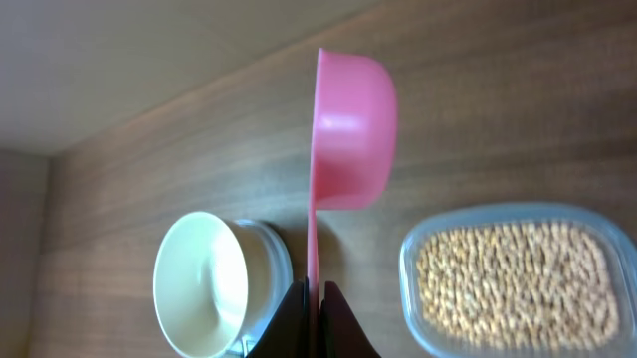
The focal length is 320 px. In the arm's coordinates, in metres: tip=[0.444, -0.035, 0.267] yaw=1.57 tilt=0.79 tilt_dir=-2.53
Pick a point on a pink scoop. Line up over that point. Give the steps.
Pink scoop: pixel (354, 129)
Spot straight below the gripper: (442, 261)
Error right in the image ≈ 0.009 m, after correcting for the viewing angle (in raw pixels, the point is left of the landing spot)
Error up in the image ≈ 0.054 m
Image right, in the arm's axes = (cos(yaw), sin(yaw)) = (cos(1.57), sin(1.57)) = (0.001, 1.000)
Image up, in the arm's axes = (-sin(yaw), cos(yaw)) = (-1.000, 0.001)
Move = error right × image right + error up × image up = 0.009 × (0.001, 1.000) + 0.054 × (-1.000, 0.001) = (-0.054, 0.009) m
New position = tip + move = (0.444, -0.035) + (-0.054, 0.009) = (0.390, -0.026) m
Distance to move = √((-0.054)² + 0.009²) = 0.055 m
Lined up before moving (within 0.02 m)? 0.055 ≥ 0.02, so no
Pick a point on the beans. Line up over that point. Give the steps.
Beans: pixel (513, 283)
Spot straight below the gripper: (442, 261)
Error right in the image ≈ 0.053 m
Error up in the image ≈ -0.017 m
Image right, in the arm's axes = (cos(yaw), sin(yaw)) = (cos(1.57), sin(1.57)) = (0.001, 1.000)
Image up, in the arm's axes = (-sin(yaw), cos(yaw)) = (-1.000, 0.001)
Move = error right × image right + error up × image up = 0.053 × (0.001, 1.000) + (-0.017) × (-1.000, 0.001) = (0.017, 0.053) m
New position = tip + move = (0.444, -0.035) + (0.017, 0.053) = (0.461, 0.018) m
Distance to move = √(0.017² + 0.053²) = 0.056 m
Lined up before moving (within 0.02 m)? 0.056 ≥ 0.02, so no
